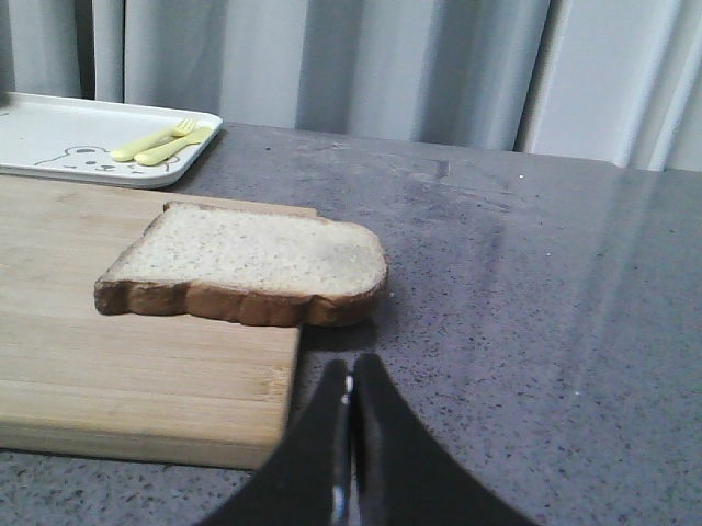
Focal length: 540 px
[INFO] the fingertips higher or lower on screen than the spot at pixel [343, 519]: Higher.
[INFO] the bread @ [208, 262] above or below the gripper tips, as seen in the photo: Above.
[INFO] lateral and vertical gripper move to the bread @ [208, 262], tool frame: Left by 0.076 meters, down by 0.033 meters.
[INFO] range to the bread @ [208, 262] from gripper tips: 0.182 meters.
